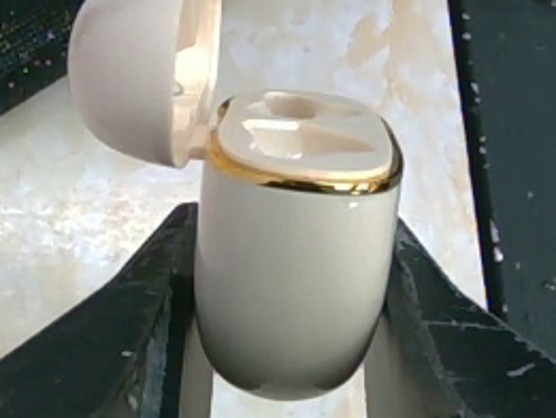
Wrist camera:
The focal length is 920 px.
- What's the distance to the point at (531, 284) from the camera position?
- 0.380 m
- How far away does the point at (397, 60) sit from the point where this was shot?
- 0.397 m
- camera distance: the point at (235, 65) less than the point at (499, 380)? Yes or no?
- no
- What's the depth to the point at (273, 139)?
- 0.100 m
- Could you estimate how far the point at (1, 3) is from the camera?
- 0.313 m
